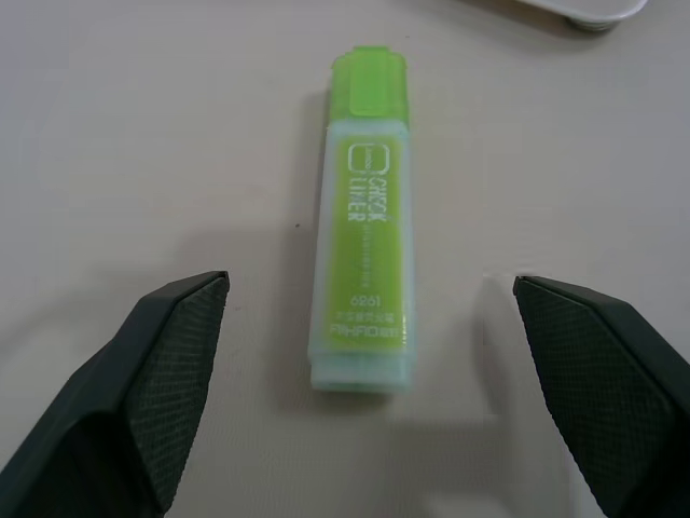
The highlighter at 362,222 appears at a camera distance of 4 in.
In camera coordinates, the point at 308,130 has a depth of 6 in.
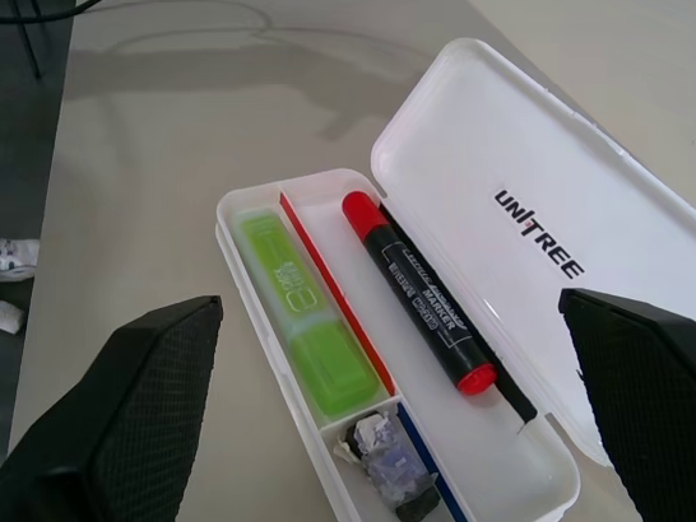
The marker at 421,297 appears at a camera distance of 10 in.
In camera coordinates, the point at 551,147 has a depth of 9 in.
